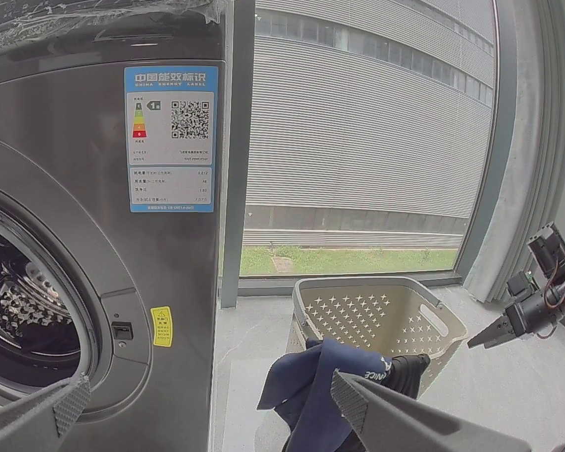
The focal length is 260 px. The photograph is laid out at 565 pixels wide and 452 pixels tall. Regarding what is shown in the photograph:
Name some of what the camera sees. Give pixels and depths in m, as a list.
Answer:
- washing machine [27, 157]: 0.138 m

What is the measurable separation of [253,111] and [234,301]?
0.743m

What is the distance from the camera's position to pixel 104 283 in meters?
0.201

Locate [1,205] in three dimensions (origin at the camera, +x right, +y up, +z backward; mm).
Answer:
(-250, 27, -145)

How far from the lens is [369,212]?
1.248m

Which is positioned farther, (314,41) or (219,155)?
(314,41)

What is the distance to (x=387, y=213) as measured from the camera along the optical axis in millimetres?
1285

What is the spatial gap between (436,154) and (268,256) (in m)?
0.982

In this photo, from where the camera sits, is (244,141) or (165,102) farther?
(244,141)

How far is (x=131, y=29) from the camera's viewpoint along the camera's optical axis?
13.4cm

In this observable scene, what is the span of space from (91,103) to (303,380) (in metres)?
0.481

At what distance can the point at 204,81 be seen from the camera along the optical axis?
0.166 metres

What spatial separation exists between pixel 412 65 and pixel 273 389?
4.385 ft

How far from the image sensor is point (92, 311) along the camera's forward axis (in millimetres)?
207

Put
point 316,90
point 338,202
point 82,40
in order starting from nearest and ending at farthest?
point 82,40 < point 316,90 < point 338,202

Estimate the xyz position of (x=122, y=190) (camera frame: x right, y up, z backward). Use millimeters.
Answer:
(-120, 30, -173)

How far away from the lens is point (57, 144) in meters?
0.144

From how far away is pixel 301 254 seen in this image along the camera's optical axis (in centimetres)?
121.4
